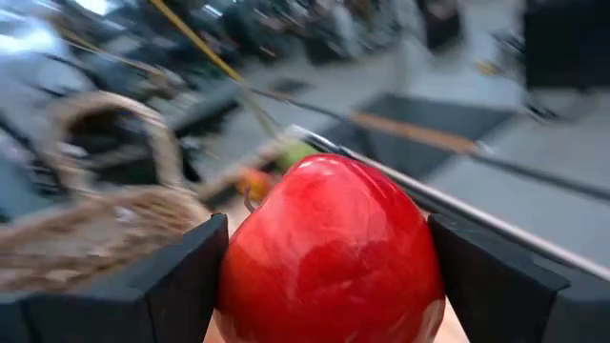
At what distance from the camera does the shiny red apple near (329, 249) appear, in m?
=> 0.079 m.
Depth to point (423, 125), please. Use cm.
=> 235.1 cm.
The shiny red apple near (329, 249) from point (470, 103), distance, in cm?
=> 269.0 cm.
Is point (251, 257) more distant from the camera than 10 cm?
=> No.
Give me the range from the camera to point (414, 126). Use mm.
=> 2394 mm.
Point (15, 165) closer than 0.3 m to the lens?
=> No.
